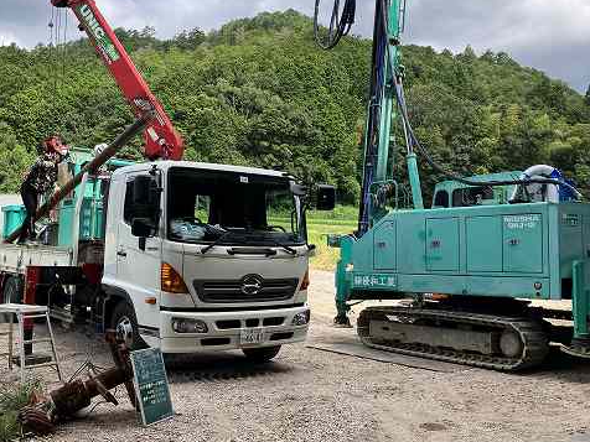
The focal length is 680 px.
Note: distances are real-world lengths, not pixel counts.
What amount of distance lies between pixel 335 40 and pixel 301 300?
5557 millimetres

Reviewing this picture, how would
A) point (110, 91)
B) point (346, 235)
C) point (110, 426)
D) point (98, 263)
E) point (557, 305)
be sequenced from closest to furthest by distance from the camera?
point (110, 426) → point (98, 263) → point (346, 235) → point (557, 305) → point (110, 91)

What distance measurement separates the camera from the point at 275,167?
9.22m

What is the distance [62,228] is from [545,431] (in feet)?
23.8

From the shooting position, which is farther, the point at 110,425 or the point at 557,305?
the point at 557,305

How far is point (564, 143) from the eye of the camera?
62.8 m

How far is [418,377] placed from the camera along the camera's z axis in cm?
837

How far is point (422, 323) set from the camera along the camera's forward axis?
32.9 ft

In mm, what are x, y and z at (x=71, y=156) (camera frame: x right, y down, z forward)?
(-3735, -1075, 11218)

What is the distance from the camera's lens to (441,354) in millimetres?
9625

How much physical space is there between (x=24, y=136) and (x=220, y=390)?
213ft

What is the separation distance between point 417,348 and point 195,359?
3.26 m

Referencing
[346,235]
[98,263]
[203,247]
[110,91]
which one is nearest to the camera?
[203,247]

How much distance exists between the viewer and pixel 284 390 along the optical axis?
24.4ft

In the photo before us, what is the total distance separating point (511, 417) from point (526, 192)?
16.9ft

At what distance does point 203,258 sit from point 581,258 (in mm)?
4583

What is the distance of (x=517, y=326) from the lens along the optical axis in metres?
8.55

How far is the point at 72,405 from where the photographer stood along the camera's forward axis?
584 centimetres

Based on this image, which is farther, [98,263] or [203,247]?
[98,263]

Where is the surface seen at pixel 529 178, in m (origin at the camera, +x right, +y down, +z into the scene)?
(3.40, -0.61, 9.96)

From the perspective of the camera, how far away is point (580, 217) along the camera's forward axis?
8.41 m

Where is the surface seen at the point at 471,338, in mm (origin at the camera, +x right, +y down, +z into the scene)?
(2352, 1568, 9190)

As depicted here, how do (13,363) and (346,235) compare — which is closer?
(13,363)
